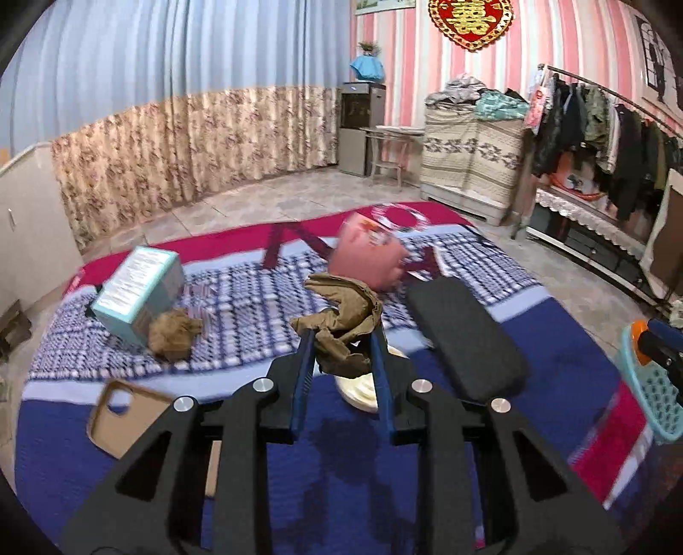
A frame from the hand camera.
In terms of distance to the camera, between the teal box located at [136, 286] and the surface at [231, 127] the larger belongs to the surface at [231, 127].
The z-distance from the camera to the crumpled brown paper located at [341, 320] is twelve centimetres.
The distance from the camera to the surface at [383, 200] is two hundred six centimetres.
